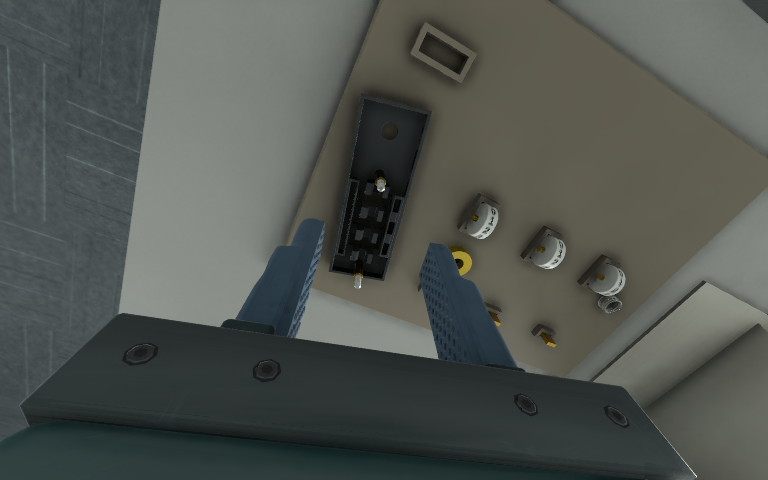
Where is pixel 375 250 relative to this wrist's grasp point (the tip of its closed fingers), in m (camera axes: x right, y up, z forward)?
(-0.001, -0.003, 0.065)

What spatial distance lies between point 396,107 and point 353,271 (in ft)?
0.365

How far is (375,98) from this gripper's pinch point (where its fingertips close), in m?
0.082

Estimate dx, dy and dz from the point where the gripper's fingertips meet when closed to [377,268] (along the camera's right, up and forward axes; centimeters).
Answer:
(0.0, -1.6, 7.2)

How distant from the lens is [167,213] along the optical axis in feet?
0.693

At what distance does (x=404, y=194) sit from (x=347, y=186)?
36 mm

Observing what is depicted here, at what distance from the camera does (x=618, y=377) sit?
0.302m

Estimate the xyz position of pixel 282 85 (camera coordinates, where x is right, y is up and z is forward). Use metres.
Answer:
(-0.058, 0.089, 0.178)

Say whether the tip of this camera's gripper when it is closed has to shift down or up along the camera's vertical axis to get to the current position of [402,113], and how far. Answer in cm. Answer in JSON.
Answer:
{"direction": "up", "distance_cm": 7.7}

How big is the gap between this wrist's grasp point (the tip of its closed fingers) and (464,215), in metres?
0.085

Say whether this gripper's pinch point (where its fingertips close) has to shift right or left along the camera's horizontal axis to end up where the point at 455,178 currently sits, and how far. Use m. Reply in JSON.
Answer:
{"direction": "right", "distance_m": 0.051}

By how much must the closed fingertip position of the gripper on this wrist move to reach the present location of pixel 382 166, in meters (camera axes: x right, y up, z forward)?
(0.004, 0.050, 0.038)

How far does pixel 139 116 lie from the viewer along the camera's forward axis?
89.2 centimetres

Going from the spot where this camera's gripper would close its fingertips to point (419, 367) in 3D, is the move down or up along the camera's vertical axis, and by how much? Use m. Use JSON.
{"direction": "down", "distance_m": 0.022}

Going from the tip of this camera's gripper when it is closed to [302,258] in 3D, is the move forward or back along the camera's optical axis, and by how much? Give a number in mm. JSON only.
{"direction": "back", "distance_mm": 41}

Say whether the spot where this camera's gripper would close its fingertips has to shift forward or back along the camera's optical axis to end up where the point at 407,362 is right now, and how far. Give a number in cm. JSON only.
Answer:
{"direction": "back", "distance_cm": 8.8}

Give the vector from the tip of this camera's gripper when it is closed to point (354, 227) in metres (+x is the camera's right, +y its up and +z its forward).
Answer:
(-0.015, 0.013, 0.056)

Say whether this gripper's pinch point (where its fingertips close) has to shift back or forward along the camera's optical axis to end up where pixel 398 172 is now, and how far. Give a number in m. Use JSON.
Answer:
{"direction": "forward", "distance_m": 0.040}

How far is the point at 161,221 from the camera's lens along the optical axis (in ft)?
0.701

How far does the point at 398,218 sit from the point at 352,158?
4.8 centimetres
